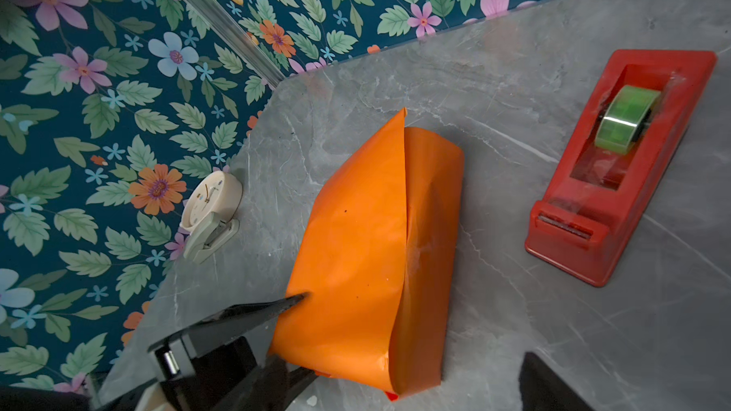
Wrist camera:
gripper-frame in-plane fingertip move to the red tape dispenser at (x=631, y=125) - right by 14.8 centimeters, then up by 5.7 centimeters
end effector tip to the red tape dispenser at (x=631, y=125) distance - 19.6 centimeters
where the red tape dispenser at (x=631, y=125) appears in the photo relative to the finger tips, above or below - above
